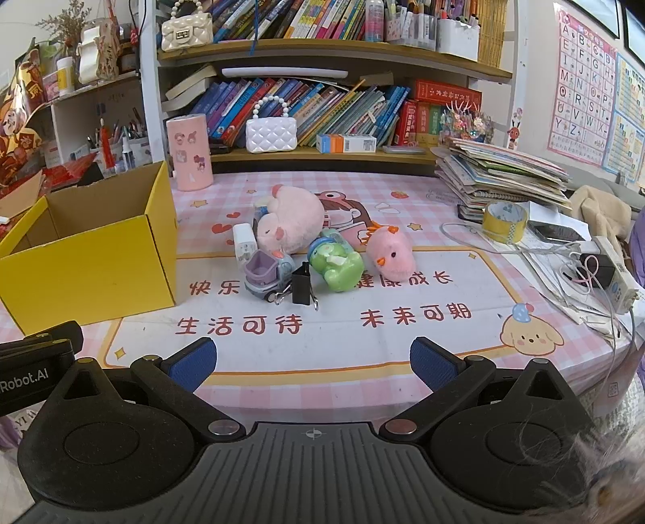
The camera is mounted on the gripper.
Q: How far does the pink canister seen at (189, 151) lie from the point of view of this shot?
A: 555 mm
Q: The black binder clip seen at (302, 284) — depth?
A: 317 mm
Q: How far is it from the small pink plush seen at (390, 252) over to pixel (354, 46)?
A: 535 mm
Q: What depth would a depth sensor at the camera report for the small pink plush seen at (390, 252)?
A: 348 mm
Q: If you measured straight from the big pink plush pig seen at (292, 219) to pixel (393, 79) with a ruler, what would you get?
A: 635 mm
